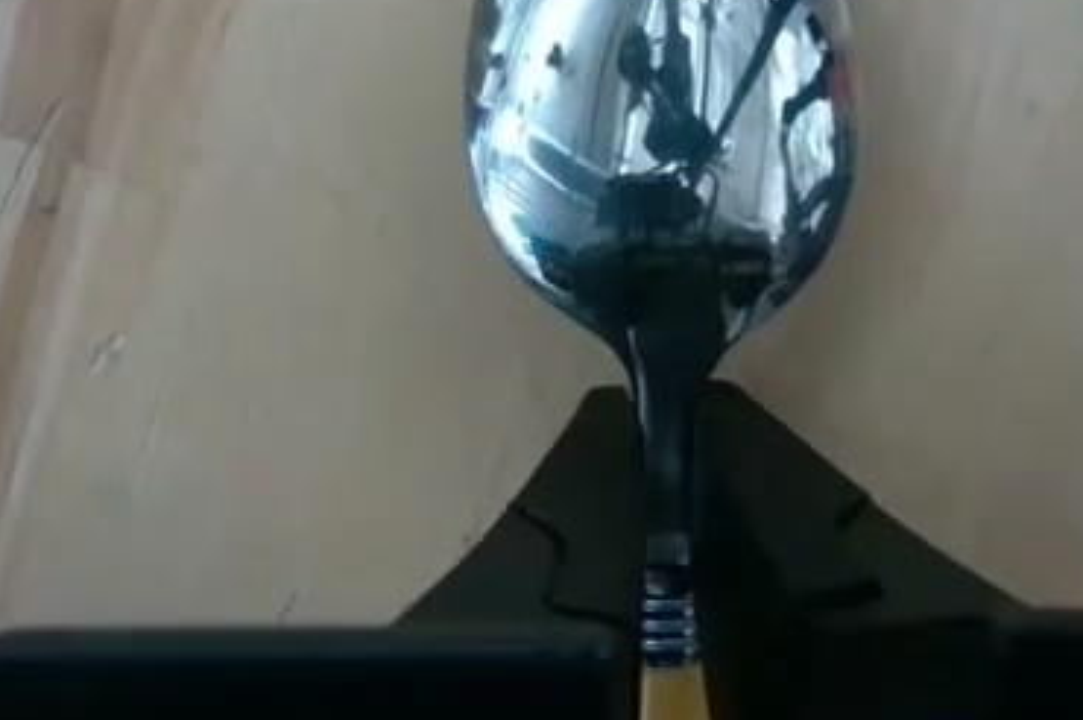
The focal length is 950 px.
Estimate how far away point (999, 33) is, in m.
0.100
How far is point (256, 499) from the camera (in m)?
0.106
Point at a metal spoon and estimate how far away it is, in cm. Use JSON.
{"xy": [660, 98], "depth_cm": 9.3}
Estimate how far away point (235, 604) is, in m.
0.107
